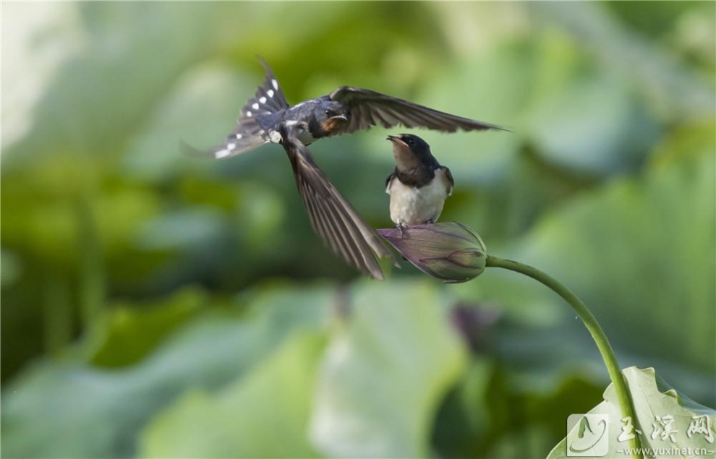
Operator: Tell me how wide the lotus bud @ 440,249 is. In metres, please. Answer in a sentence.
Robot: To grasp the lotus bud @ 440,249, the gripper must open about 0.041 metres.
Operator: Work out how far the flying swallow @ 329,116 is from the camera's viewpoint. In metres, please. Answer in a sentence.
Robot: In this image, the depth of the flying swallow @ 329,116 is roughly 1.104 metres.
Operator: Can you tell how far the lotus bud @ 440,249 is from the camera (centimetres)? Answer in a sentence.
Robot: The distance from the camera to the lotus bud @ 440,249 is 112.2 centimetres.
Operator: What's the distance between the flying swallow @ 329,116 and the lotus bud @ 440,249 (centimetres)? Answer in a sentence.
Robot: The Euclidean distance from the flying swallow @ 329,116 to the lotus bud @ 440,249 measures 13.0 centimetres.
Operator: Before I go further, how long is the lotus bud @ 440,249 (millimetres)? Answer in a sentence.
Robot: The maximum extent of the lotus bud @ 440,249 is roughly 82 millimetres.
